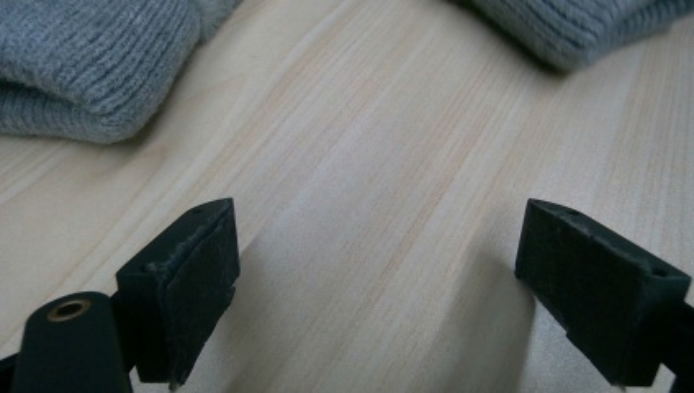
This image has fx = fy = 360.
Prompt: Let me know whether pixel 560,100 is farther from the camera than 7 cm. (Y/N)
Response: Y

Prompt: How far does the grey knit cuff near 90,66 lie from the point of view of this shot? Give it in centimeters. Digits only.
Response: 10

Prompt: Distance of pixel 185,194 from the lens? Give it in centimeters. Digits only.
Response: 12

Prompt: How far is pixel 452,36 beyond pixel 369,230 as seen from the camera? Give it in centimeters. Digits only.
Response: 4

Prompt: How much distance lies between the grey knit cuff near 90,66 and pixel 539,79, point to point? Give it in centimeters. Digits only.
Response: 15

